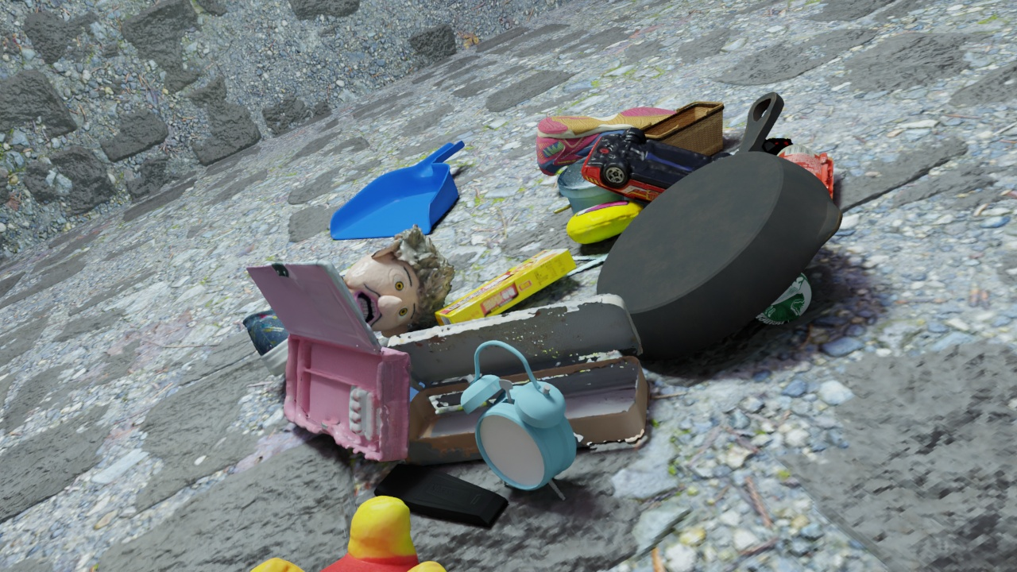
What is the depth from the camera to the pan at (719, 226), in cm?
68.2
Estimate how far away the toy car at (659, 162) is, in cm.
82.9
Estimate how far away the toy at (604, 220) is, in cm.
84.8
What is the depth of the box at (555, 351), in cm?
60.3
